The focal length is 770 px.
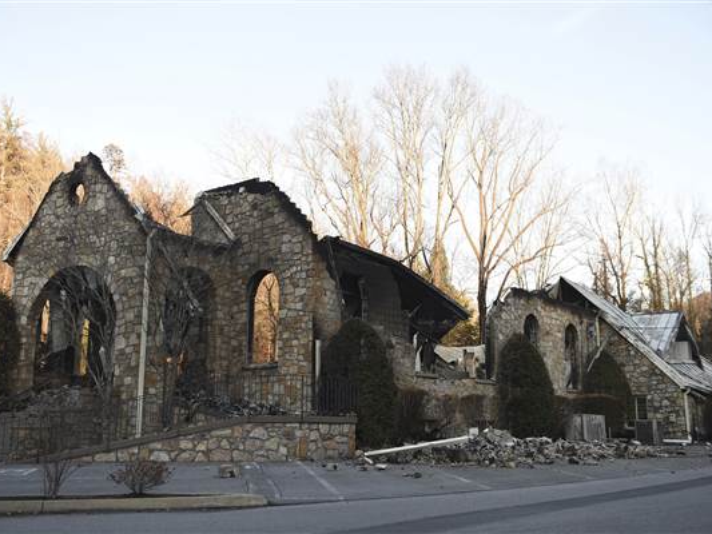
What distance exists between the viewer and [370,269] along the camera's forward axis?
2217 cm

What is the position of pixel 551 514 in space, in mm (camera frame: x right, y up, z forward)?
(2129, -2706, 8458)

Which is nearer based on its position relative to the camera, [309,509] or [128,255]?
[309,509]

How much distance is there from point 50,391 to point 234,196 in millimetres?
6749

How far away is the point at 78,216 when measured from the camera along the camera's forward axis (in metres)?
19.1

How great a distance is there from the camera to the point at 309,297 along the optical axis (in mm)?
18484

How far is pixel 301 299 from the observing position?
732 inches

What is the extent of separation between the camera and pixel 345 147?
118 ft

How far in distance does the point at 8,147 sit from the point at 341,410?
27.9 m

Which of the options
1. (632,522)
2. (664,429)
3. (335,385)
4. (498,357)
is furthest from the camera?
(664,429)

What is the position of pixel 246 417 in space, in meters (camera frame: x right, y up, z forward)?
(-2.09, -2.87, 14.71)

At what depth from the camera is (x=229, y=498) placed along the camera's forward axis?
9249 millimetres

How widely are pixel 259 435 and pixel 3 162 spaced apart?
2636 centimetres

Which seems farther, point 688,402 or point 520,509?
point 688,402

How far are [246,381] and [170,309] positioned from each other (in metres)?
3.14

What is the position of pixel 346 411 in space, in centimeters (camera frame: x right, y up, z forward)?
(-20, -309, 1645)

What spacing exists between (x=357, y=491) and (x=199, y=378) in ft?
31.7

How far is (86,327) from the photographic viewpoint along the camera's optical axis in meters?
22.3

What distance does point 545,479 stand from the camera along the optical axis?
13078mm

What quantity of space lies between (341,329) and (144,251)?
483cm

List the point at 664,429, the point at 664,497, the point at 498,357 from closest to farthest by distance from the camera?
the point at 664,497
the point at 498,357
the point at 664,429

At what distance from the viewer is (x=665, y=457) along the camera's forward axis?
64.2 feet

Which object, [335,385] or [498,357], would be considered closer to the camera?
[335,385]
